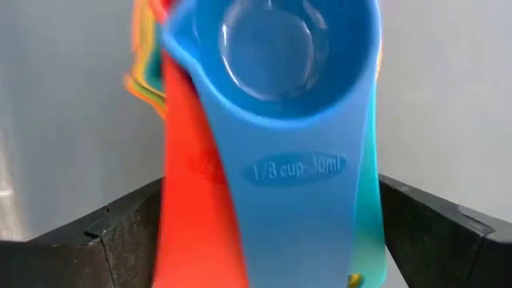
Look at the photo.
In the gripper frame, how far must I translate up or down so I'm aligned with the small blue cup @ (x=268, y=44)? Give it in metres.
0.057 up
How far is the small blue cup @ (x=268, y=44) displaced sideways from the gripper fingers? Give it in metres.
0.006 left
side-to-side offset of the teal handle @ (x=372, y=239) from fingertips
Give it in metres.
0.030 right
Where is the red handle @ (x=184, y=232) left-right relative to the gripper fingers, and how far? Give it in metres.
0.033 left
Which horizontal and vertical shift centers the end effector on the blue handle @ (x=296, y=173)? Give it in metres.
0.002 right / 0.021 up
